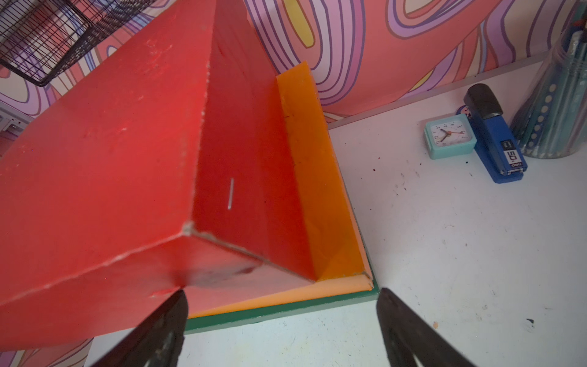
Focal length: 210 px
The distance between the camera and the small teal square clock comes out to 36.5 centimeters.
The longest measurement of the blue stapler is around 15.8 centimeters.
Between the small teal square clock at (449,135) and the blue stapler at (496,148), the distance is 6.6 centimeters.
